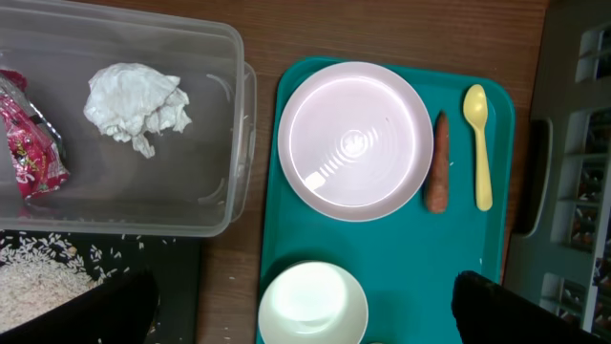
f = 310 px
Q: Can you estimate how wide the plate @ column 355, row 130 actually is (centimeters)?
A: ~18.8 cm
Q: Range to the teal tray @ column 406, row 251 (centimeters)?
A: ~39.2 cm
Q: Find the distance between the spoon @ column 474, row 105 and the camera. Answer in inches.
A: ~15.2 in
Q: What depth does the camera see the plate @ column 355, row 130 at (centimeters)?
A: ~38.1 cm
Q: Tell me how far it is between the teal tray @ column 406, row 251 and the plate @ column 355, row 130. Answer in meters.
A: ~0.166 m
